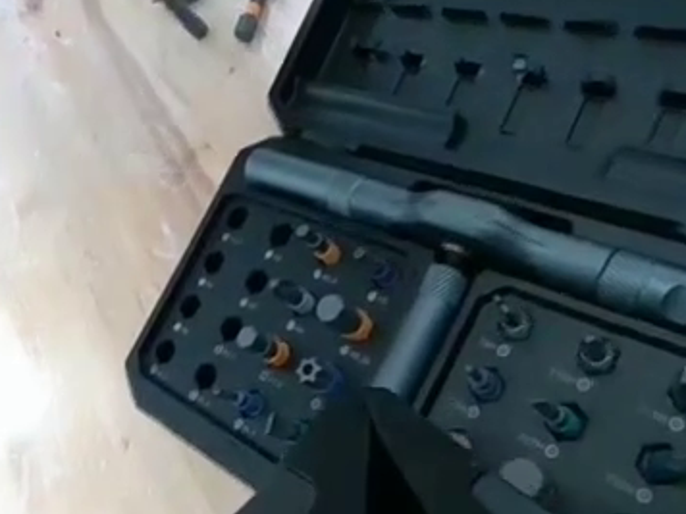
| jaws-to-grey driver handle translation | Right 3.5cm, up 2.1cm and forward 3.4cm |
